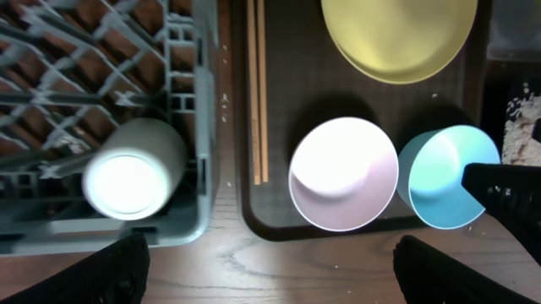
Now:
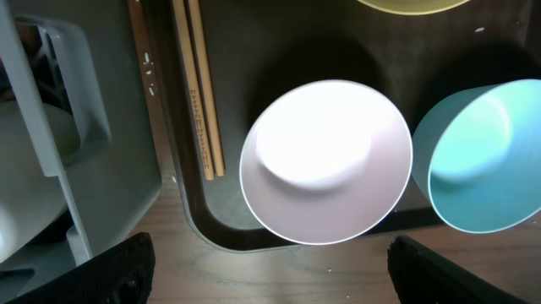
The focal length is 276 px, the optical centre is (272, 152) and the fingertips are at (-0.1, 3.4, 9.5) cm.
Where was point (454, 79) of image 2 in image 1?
[420, 125]
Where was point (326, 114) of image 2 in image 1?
[341, 142]
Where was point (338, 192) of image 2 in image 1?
[346, 199]
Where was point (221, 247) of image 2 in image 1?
[260, 238]
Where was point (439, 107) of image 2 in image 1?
[411, 142]
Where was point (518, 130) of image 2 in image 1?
[462, 159]
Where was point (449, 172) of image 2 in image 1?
[422, 190]
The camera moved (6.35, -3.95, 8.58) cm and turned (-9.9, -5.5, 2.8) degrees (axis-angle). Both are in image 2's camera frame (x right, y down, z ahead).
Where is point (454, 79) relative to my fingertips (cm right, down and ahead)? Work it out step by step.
Same point in image 1: (420, 125)
Lens distortion: small
With the camera's turn undone = (420, 125) rotated by (9.9, 5.5, -2.8) degrees = (460, 64)
Parallax in y = 64 − 79 = -15 px
Pixels from centre = 64 − 152 = -88 px
Depth = (focal length × move down − pixels from centre × move ahead) / parallax = (276 × (-3.95) − (-88) × 8.58) / (-15) = (-1090.2 − (-755.04)) / (-15) = -335.16 / (-15) = 22.3 cm
Right of the camera ≈ 14.9 cm
Down from the camera ≈ -6.0 cm
From the fingertips = (right, down, depth) − fingertips = (14.9, -6.0, 22.3) − (-0.1, 3.4, 9.5) = (15.0, -9.4, 12.8) cm
Between the fingers? no
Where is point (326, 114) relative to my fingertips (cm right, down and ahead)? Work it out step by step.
Same point in image 1: (341, 142)
Lens distortion: small
With the camera's turn undone = (341, 142) rotated by (9.9, 5.5, -2.8) degrees = (370, 88)
Parallax in x = 370 − 326 = 44 px
Pixels from centre = 370 − 272 = 98 px
Depth = (focal length × move right − pixels from centre × move ahead) / parallax = (276 × 6.35 − 98 × 8.58) / 44 = (1752.6 − 840.84) / 44 = 911.76 / 44 = 20.7 cm
Right of the camera = (x − centre x) × depth / focal length = (326 − 272) × 20.7 / 276 = 4.0 cm
Down from the camera = (y − centre y) × depth / focal length = (114 − 152) × 20.7 / 276 = -2.9 cm
From the fingertips = (right, down, depth) − fingertips = (4.0, -2.9, 20.7) − (-0.1, 3.4, 9.5) = (4.1, -6.3, 11.2) cm
Between the fingers? no
